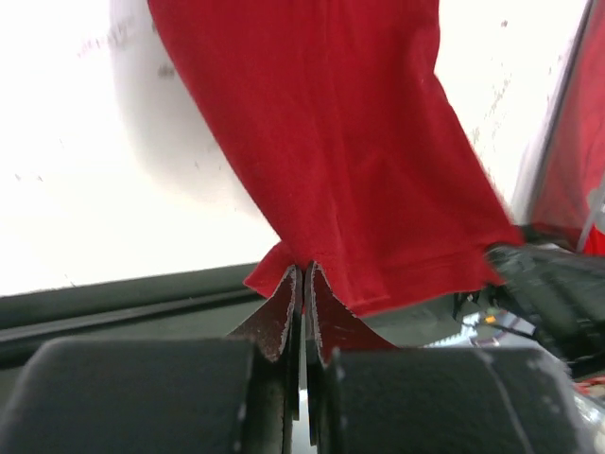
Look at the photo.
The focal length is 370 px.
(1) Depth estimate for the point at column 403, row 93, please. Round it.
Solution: The camera is 0.28 metres from the point at column 403, row 93.
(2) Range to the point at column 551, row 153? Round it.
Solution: Looks like 0.48 metres.
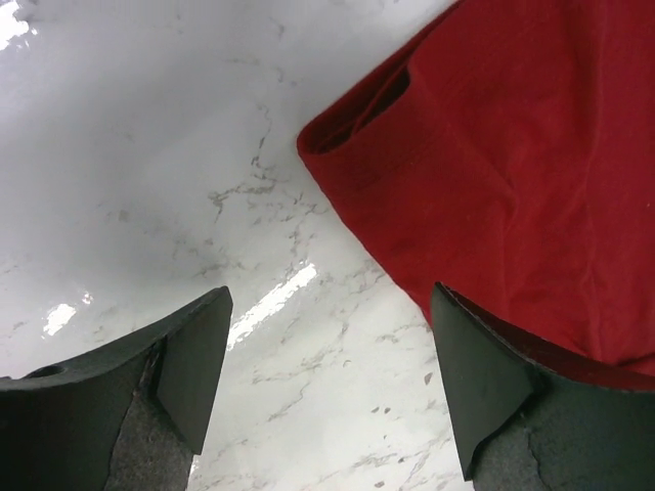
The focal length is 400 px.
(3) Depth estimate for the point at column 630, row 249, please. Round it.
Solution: The camera is 0.30 metres from the point at column 630, row 249.
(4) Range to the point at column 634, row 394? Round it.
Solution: Looks like 0.05 metres.
